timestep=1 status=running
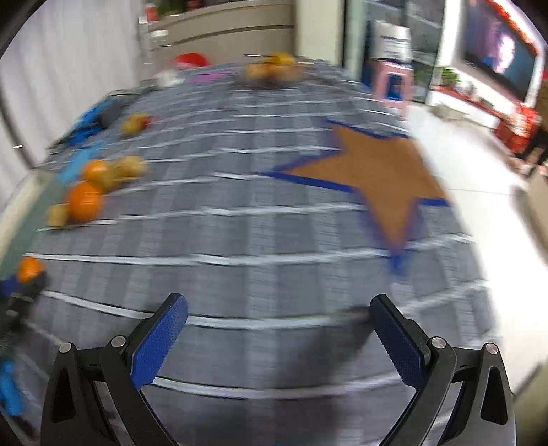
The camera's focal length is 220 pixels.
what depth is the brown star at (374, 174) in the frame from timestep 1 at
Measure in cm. about 16.9 centimeters
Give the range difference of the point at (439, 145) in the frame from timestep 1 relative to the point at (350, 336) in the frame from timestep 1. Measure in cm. about 109.6 centimeters
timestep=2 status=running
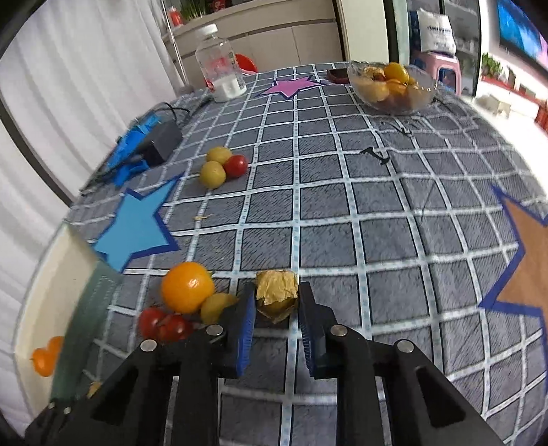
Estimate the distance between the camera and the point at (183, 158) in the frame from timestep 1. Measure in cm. about 20.2 centimeters
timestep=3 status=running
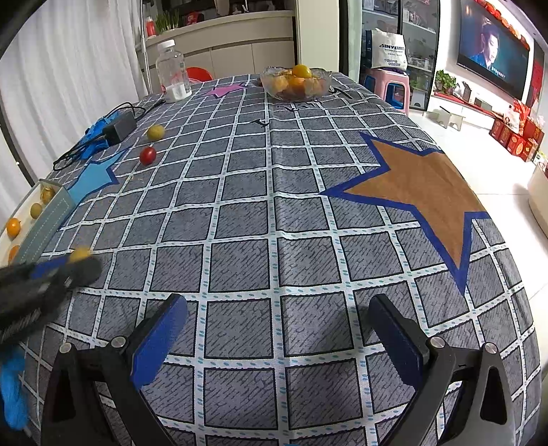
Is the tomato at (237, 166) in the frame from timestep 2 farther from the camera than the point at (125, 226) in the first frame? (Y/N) Y
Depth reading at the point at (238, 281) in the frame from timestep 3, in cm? about 12.5 centimeters
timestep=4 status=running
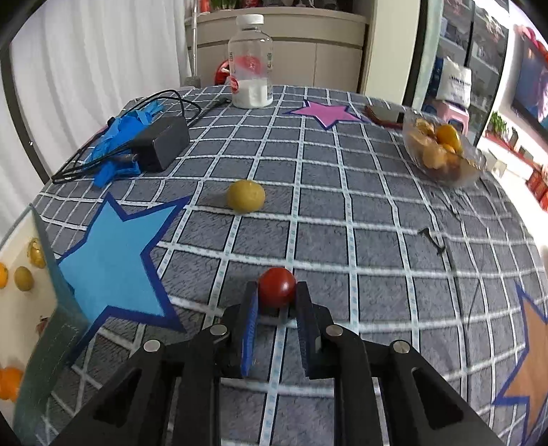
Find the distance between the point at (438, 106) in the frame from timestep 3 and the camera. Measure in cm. about 155.4 centimeters
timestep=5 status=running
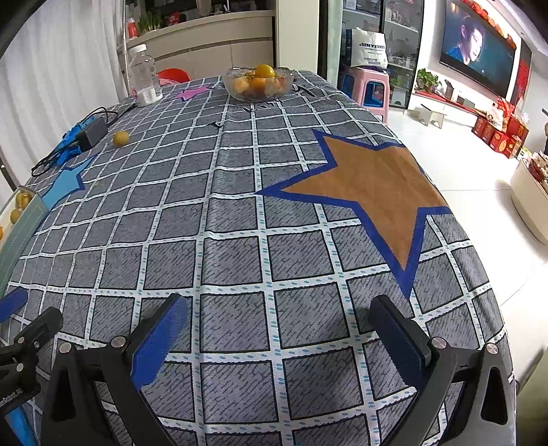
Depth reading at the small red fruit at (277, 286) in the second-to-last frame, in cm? about 11.3 centimeters
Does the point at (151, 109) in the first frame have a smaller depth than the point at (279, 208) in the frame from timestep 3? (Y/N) N
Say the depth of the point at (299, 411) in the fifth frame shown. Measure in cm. about 7.6 centimeters
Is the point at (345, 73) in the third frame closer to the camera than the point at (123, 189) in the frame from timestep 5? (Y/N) N
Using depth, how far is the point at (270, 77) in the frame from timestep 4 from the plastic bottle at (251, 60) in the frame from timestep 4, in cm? about 4.6 centimeters
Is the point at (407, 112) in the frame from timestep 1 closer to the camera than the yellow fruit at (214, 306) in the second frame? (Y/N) N
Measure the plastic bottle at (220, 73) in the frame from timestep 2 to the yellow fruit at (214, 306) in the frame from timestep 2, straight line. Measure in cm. about 38.7 centimeters
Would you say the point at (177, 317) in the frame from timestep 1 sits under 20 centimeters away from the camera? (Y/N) Y
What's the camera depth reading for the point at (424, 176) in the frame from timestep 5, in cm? about 17.0 centimeters
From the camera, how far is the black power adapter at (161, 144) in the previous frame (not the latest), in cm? about 19.6 centimeters
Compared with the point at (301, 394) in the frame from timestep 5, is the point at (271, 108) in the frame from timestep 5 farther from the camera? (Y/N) Y
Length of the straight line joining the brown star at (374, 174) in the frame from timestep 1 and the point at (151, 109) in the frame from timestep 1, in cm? about 38.5 centimeters
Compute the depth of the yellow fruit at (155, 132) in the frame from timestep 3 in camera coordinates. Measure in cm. about 26.5 centimeters
